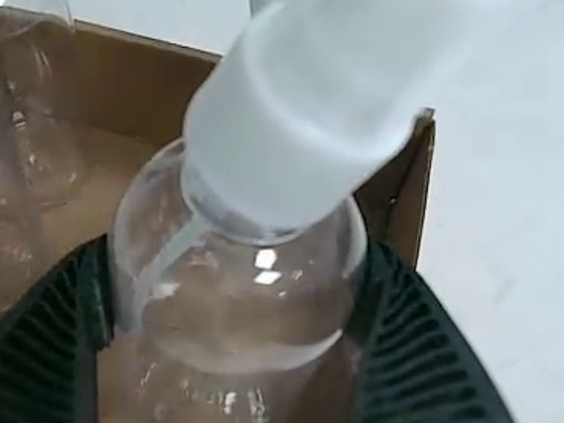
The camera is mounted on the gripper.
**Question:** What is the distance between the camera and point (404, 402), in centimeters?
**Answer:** about 9.5cm

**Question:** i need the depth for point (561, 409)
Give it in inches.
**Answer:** about 8.9in

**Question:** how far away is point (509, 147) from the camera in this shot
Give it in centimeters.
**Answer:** about 28.4cm

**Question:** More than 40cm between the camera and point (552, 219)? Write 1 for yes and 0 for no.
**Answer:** 0

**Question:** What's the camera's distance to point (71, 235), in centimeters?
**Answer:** about 23.9cm

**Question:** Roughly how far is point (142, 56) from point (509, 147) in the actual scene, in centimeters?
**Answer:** about 15.0cm

